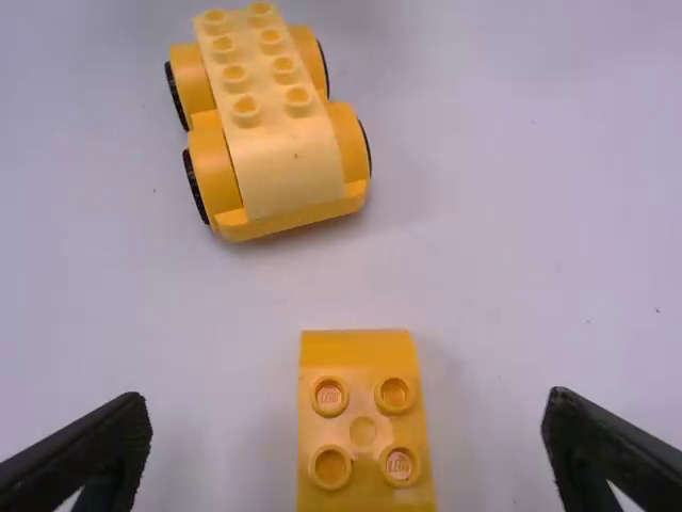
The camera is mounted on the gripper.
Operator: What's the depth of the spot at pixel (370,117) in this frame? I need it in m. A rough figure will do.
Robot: The spot at pixel (370,117) sits about 0.19 m away.
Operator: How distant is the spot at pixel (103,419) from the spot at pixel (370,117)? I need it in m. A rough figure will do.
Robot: I'd say 0.15 m.
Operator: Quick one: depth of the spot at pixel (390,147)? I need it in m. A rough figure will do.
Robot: I'd say 0.18 m.
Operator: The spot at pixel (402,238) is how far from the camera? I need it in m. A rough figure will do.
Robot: It's roughly 0.15 m from the lens.
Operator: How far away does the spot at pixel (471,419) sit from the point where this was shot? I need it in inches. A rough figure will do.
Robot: 5 in.
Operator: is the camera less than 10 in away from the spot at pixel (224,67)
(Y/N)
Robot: Y.
